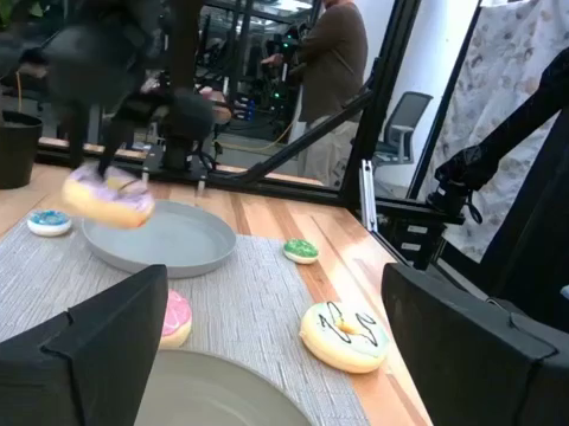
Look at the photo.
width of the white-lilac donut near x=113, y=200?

It measures about 7.7 centimeters.

